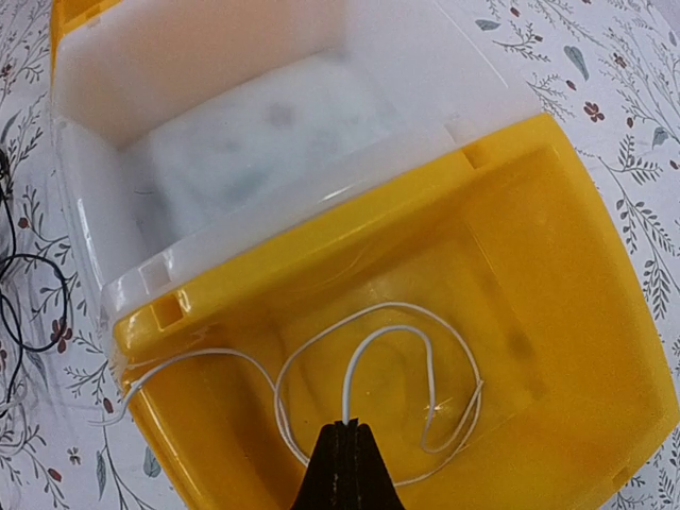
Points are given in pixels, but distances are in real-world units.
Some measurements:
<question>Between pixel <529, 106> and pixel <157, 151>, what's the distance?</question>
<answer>173 mm</answer>
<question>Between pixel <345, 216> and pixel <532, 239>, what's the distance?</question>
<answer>76 mm</answer>
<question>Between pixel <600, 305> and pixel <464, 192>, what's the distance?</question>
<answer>60 mm</answer>
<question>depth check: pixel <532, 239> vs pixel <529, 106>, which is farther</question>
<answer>pixel <532, 239></answer>
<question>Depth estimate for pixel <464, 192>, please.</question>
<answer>98 mm</answer>
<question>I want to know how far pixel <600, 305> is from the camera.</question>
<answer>96 mm</answer>
